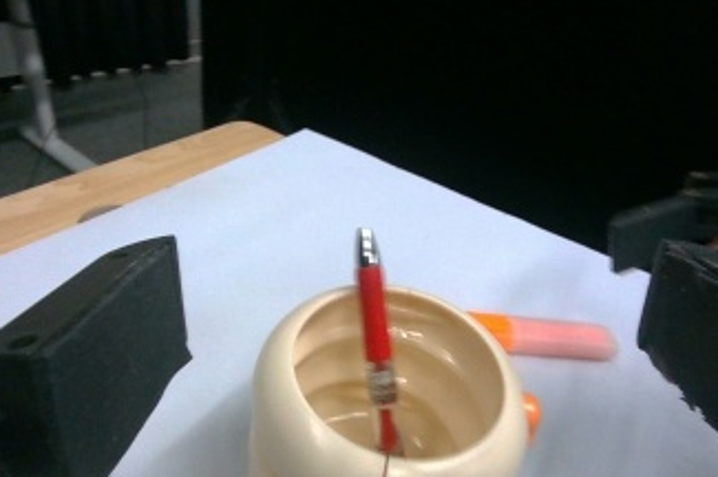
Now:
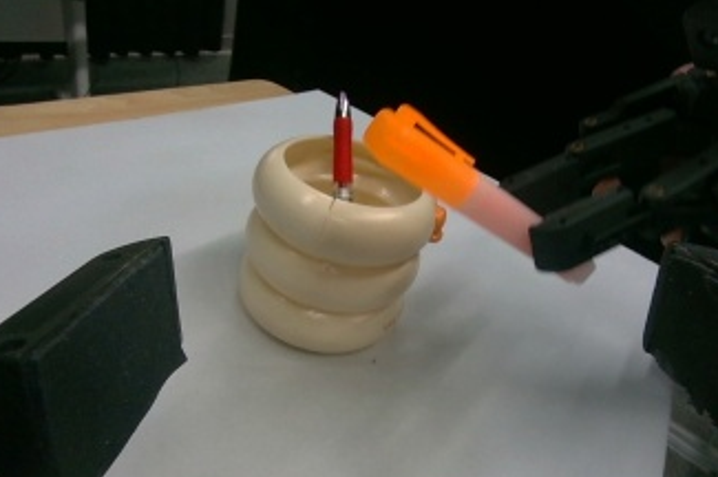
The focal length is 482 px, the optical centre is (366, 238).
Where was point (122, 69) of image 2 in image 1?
[88, 92]
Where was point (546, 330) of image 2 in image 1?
[647, 462]
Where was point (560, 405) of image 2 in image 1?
out of view
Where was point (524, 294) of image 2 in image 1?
[606, 405]
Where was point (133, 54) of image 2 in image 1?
[97, 73]
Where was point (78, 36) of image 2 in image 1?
[33, 68]
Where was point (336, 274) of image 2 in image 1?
out of view
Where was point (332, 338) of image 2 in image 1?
out of view
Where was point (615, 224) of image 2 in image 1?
moved
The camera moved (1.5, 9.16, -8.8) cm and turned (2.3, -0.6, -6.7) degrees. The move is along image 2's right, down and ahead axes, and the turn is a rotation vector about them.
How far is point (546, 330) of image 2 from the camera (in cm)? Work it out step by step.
Match in image 1: (647, 462)
Lens distortion: small
Without the rotation = (647, 462) rotated by (-2.3, 0.6, 6.7) degrees = (630, 520)
Shift in y = 520 - 330 = 190 px
Pixels from centre = 520 - 238 = 282 px
Depth = (focal length × move down - pixels from centre × move ahead) / shift = (482 × 9.16 - 282 × (-8.8)) / 190 = (4415.12 - (-2481.6)) / 190 = 6896.72 / 190 = 36.3 cm
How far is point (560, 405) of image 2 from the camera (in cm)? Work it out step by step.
Match in image 1: out of view, so can't triangulate
Estimated depth ≈ 29.8 cm
